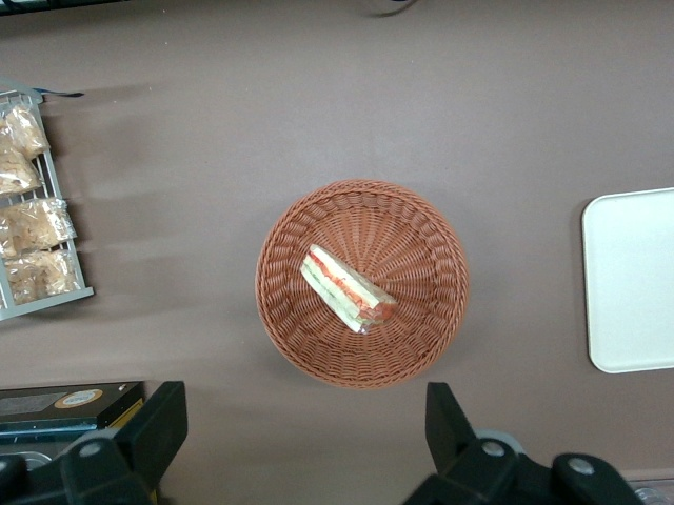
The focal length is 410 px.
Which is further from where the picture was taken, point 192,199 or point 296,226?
point 192,199

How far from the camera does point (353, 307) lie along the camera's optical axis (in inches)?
19.92

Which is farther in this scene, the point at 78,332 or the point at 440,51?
the point at 78,332

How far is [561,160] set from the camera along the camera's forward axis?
1.933ft

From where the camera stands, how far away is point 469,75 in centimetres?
58.4

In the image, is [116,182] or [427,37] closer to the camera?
[427,37]

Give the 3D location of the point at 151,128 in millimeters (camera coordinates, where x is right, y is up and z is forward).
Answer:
(-285, 195, 614)

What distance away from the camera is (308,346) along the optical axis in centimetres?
60.6

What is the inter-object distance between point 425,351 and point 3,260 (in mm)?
601

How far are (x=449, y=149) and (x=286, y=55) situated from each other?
0.899 ft

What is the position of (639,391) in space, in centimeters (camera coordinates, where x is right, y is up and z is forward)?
(45.5, -20.4, 61.7)

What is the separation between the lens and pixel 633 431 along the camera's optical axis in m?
0.623

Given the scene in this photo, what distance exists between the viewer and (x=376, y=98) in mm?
593

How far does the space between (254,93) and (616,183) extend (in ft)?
1.788

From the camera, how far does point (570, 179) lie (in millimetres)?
591

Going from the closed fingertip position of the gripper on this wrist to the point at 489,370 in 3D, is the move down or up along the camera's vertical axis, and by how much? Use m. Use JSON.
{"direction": "down", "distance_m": 0.121}

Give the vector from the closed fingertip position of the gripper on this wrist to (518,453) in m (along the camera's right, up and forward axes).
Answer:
(0.059, 0.001, -0.058)

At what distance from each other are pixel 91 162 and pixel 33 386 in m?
0.379

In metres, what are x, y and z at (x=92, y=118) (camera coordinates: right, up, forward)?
(-0.376, 0.212, 0.616)

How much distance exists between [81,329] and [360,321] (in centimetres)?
46.7

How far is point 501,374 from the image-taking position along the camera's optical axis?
0.624 metres

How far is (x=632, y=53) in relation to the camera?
22.44 inches

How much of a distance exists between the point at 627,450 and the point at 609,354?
0.158 meters

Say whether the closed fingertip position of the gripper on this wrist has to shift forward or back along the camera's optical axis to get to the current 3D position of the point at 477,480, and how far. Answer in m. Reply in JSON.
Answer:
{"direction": "back", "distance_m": 0.073}

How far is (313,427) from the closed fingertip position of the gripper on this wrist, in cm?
53.2
